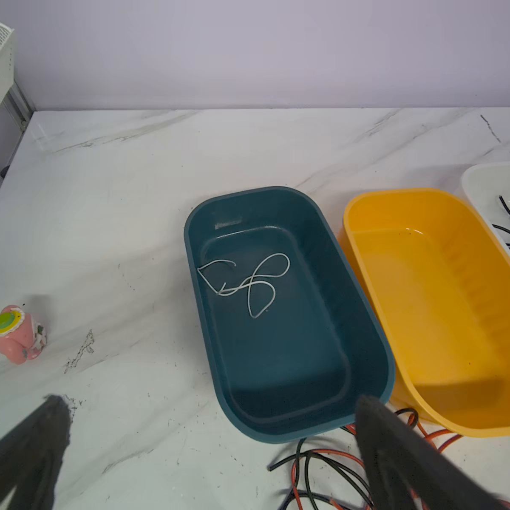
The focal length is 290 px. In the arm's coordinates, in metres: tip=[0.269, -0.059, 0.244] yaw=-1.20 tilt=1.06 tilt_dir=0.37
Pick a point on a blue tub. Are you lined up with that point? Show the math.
Blue tub: pixel (294, 362)
Going straight down, the gripper lands at: (212, 444)
Error right in the image ≈ 0.091 m
Error up in the image ≈ 0.070 m
Image right, in the arm's axes = (cos(yaw), sin(yaw)) = (cos(-1.20), sin(-1.20)) = (0.362, -0.932)
Image up, in the arm's axes = (-sin(yaw), cos(yaw)) = (0.932, 0.362)
Move = error right · image right + error up · image up = 0.091 · (0.362, -0.932) + 0.070 · (0.932, 0.362) = (0.098, -0.059) m
New position = tip + move = (0.269, -0.059) + (0.098, -0.059) = (0.367, -0.118) m
Distance to move = √(0.098² + (-0.059)²) = 0.114 m
Lined up (within 0.02 m)? 0.114 ≥ 0.02, so no
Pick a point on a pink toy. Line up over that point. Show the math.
Pink toy: pixel (19, 337)
Going straight down, the gripper lands at: (212, 444)
Error right in the image ≈ -0.190 m
Error up in the image ≈ 0.082 m
Image right, in the arm's axes = (cos(yaw), sin(yaw)) = (cos(-1.20), sin(-1.20)) = (0.362, -0.932)
Image up, in the arm's axes = (-sin(yaw), cos(yaw)) = (0.932, 0.362)
Move = error right · image right + error up · image up = -0.190 · (0.362, -0.932) + 0.082 · (0.932, 0.362) = (0.008, 0.207) m
New position = tip + move = (0.269, -0.059) + (0.008, 0.207) = (0.277, 0.148) m
Distance to move = √(0.008² + 0.207²) = 0.207 m
Lined up already (within 0.02 m)? 0.207 ≥ 0.02, so no
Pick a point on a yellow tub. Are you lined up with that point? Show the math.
Yellow tub: pixel (490, 376)
Going straight down, the gripper lands at: (212, 444)
Error right in the image ≈ 0.299 m
Error up in the image ≈ 0.055 m
Image right, in the arm's axes = (cos(yaw), sin(yaw)) = (cos(-1.20), sin(-1.20)) = (0.362, -0.932)
Image up, in the arm's axes = (-sin(yaw), cos(yaw)) = (0.932, 0.362)
Move = error right · image right + error up · image up = 0.299 · (0.362, -0.932) + 0.055 · (0.932, 0.362) = (0.159, -0.259) m
New position = tip + move = (0.269, -0.059) + (0.159, -0.259) = (0.428, -0.318) m
Distance to move = √(0.159² + (-0.259)²) = 0.304 m
Lined up (within 0.02 m)? 0.304 ≥ 0.02, so no
